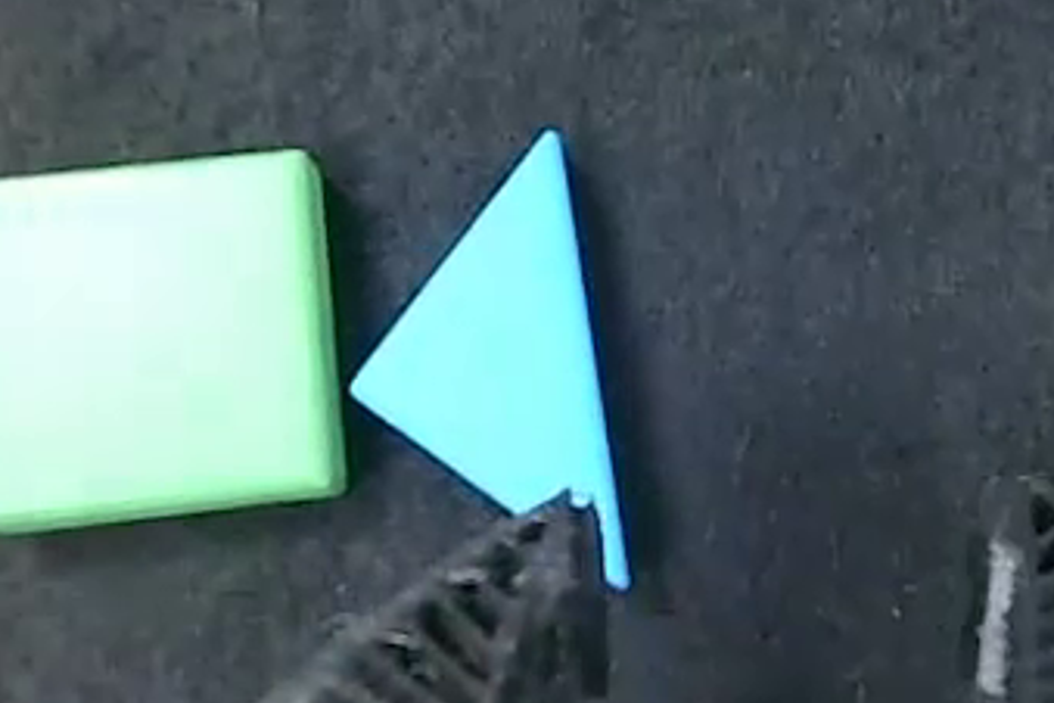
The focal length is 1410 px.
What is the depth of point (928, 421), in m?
0.16
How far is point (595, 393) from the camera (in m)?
0.15
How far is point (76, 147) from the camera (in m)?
0.16
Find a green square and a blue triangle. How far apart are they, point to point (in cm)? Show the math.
Green square: pixel (147, 346), depth ≈ 14.7 cm
Blue triangle: pixel (486, 374), depth ≈ 14.9 cm
Gap across the image ≈ 3.5 cm
Depth gap = 14.9 − 14.7 = 0.2 cm
Straight-line distance = √(gap across the image² + depth gap²) = √(3.5² + 0.2²) = 3.5 cm
